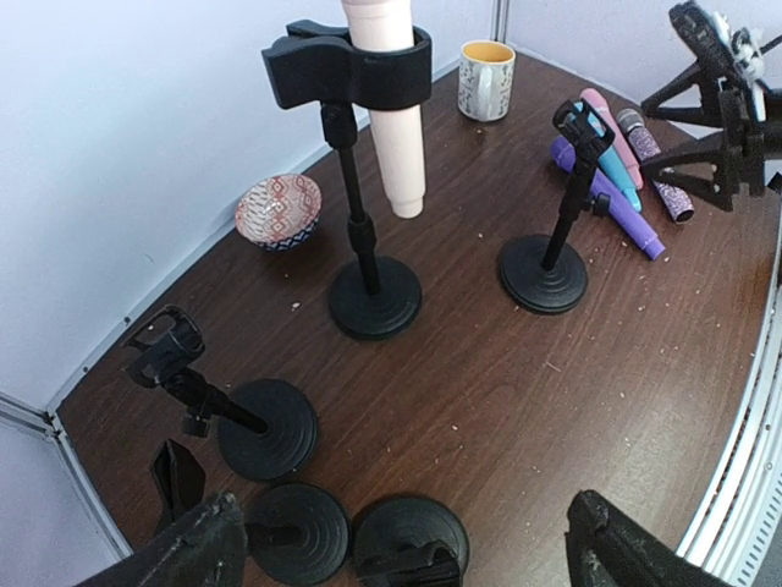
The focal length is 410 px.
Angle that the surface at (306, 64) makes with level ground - 87°
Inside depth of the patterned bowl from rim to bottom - 4.4 cm
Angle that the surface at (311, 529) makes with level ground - 4°
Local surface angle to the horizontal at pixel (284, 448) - 3°
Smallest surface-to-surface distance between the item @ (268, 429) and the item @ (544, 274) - 25.5 cm
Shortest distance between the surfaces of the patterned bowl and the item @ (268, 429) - 15.8 cm
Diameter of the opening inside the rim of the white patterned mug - 8.0 cm
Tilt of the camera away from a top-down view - 31°
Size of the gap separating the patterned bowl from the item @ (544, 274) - 22.4 cm
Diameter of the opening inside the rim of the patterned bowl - 10.9 cm
